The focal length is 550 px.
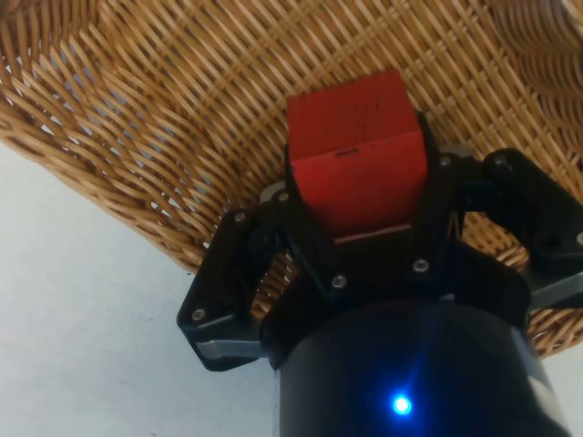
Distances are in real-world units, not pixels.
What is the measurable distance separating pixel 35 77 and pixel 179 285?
0.160 m

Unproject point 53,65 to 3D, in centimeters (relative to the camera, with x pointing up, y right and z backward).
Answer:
(6.3, -9.3, -21.7)

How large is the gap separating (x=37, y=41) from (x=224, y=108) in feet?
0.262

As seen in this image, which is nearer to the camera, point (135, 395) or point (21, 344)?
point (21, 344)

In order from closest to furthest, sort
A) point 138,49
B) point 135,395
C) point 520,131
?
point 138,49 → point 520,131 → point 135,395

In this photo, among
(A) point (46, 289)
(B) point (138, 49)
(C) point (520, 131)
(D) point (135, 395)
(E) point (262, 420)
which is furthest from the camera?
(E) point (262, 420)

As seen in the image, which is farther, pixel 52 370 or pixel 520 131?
pixel 52 370

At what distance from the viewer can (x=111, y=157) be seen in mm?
227

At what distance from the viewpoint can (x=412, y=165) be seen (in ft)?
0.574

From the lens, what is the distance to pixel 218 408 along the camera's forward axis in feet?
1.396

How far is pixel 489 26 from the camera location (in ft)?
0.782

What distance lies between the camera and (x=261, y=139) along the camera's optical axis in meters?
0.263

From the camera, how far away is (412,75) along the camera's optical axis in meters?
0.249

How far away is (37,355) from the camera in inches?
14.86

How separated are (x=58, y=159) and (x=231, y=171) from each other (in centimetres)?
8.0

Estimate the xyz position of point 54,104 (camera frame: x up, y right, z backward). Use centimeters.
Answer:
(4.8, -9.2, -21.5)

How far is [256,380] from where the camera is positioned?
0.404 meters

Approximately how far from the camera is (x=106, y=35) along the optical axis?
231mm

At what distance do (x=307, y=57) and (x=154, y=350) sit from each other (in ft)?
0.762

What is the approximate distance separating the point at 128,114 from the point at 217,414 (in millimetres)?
274

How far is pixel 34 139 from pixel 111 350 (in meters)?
0.208

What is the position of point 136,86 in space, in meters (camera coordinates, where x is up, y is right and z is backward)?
(0.062, -0.068, -0.241)

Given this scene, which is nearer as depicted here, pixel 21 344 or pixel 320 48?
pixel 320 48
